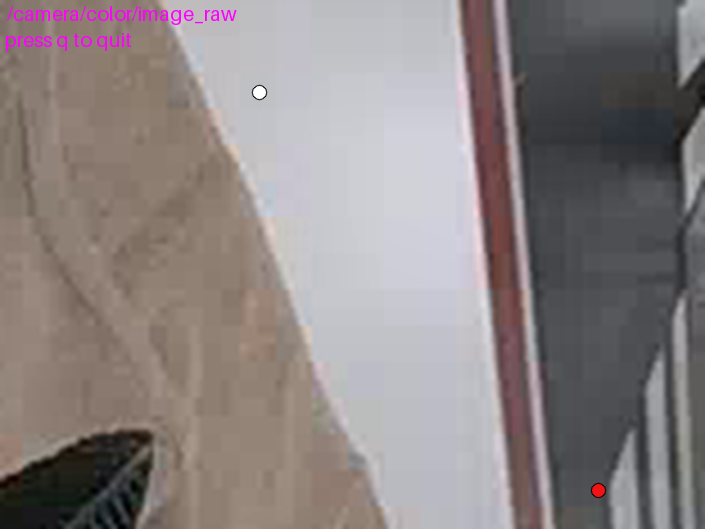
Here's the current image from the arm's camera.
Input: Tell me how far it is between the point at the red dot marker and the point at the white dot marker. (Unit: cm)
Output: 425.8cm
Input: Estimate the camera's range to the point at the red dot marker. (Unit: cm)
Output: 438.5cm
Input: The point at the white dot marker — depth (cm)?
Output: 43.6cm
